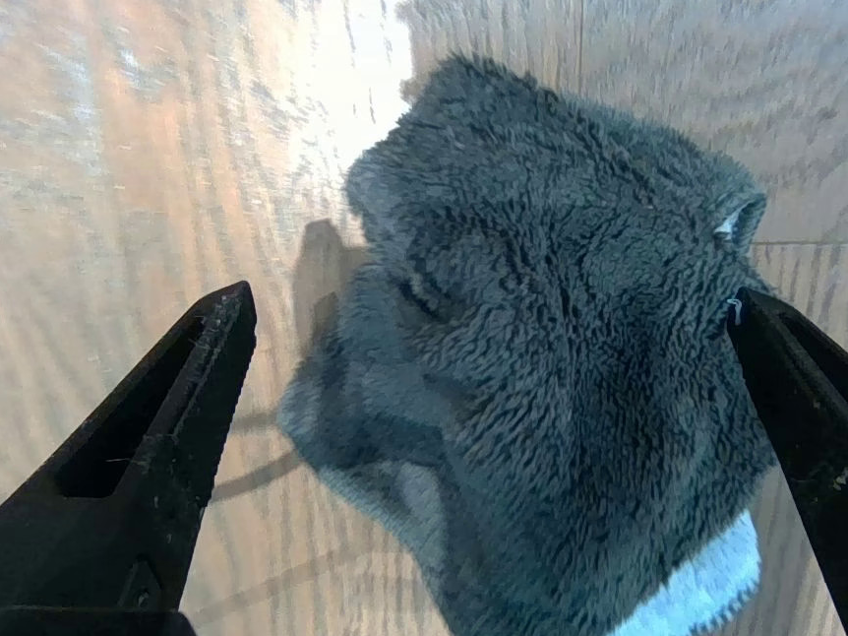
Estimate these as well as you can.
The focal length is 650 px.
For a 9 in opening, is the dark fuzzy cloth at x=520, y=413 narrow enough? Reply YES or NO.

YES

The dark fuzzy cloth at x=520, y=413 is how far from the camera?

approximately 144 mm

